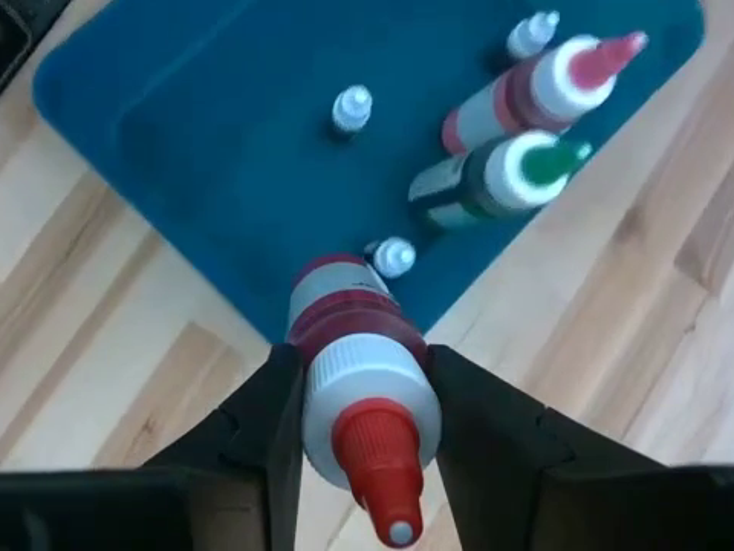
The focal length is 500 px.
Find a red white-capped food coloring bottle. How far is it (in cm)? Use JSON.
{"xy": [557, 84], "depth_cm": 18.9}
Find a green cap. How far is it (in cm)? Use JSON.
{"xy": [548, 163], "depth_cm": 17.9}
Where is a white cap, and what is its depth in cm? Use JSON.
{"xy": [354, 101], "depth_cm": 23.0}
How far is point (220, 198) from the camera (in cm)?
26.5
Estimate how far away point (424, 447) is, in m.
0.090
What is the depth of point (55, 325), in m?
0.252
